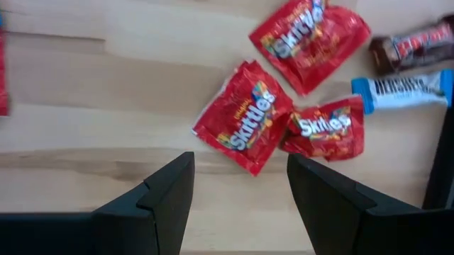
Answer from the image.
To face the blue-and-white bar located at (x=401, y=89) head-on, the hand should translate 14.7 cm to the right and 1.4 cm up.
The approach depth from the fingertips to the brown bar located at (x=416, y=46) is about 11.0 cm.
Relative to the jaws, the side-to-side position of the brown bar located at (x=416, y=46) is 15.0 cm to the right.
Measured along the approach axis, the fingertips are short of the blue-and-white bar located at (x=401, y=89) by 10.9 cm.
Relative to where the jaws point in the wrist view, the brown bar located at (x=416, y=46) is 5.1 cm up.
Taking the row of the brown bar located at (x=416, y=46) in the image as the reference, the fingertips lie below it.
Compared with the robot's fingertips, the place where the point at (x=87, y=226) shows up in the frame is lower.
